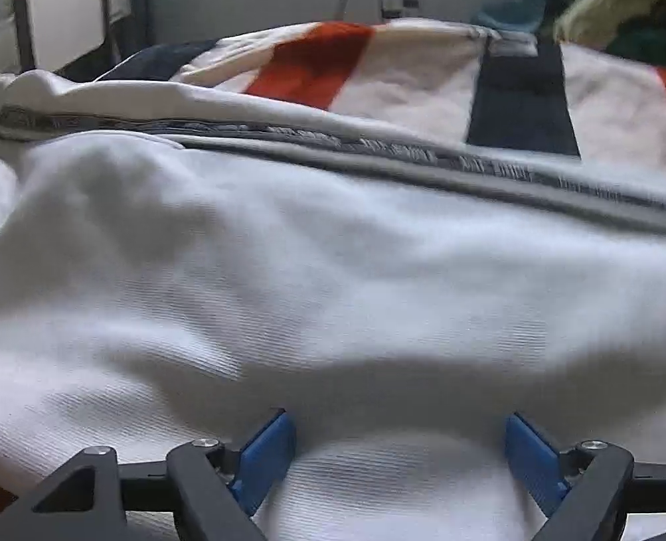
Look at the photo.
Is the camera closer to the white garment at [331, 274] than to the spot at pixel [438, 371]?
no

which of the spot at pixel [585, 3] and the spot at pixel [35, 313] does the camera see from farther away
Reply in plain English.
Of the pair the spot at pixel [585, 3] and the spot at pixel [35, 313], the one farther out is the spot at pixel [585, 3].

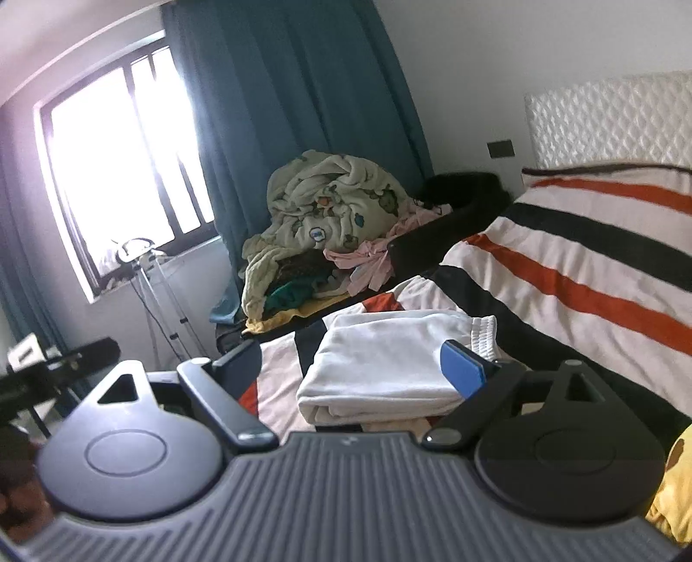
Is the camera closer to the striped bed at [584, 268] than to the low couch at [458, 190]?
yes

which of the spot at pixel [457, 98] and the spot at pixel [507, 23] does the camera see from farther away
Reply in plain English.
Of the pair the spot at pixel [457, 98] and the spot at pixel [507, 23], the one farther out is the spot at pixel [457, 98].

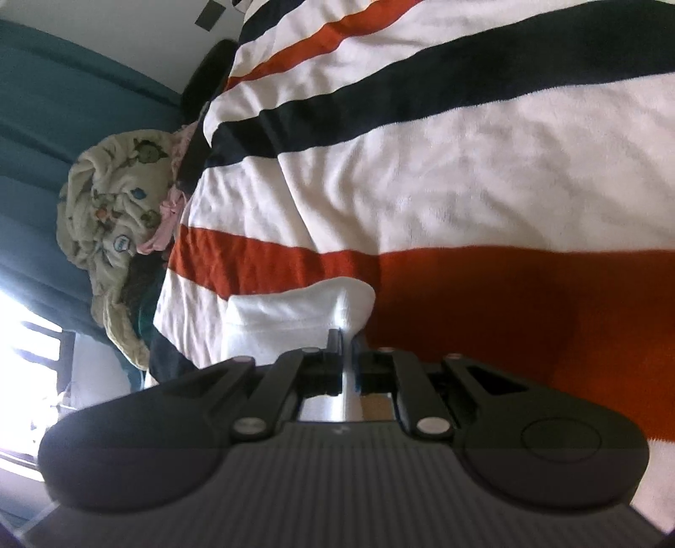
Is the camera closer to the spot at pixel [247, 110] than to the printed fleece at [113, 215]?
yes

which of the spot at pixel [559, 324] and the spot at pixel [467, 156] does the camera see from farther away
Reply in plain English.
Of the pair the spot at pixel [559, 324] and the spot at pixel [467, 156], the one farther out is the spot at pixel [467, 156].

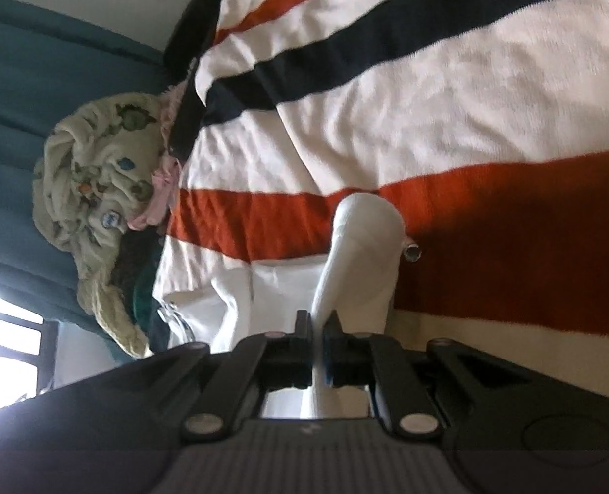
Is the camera closer to the striped bed at [480, 73] than to the spot at pixel [8, 307]?
yes

which of the spot at pixel [367, 75] and the spot at pixel [579, 147] does the camera see from farther away
Reply in plain English.
Of the pair the spot at pixel [367, 75] and the spot at pixel [579, 147], the one farther out is the spot at pixel [367, 75].

